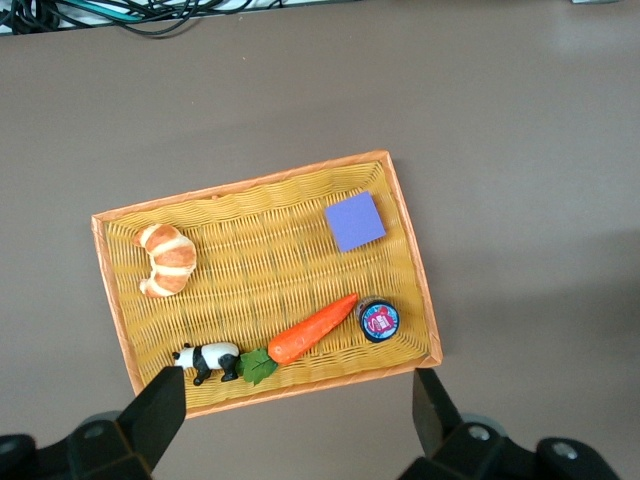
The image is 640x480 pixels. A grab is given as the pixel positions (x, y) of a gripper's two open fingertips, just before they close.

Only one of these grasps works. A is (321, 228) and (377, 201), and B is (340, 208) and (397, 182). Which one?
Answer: A

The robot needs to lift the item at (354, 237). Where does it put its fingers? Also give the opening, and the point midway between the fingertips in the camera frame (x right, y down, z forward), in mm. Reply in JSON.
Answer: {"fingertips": [[323, 234], [382, 211]], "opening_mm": 84, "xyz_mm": [40, -28, 518]}

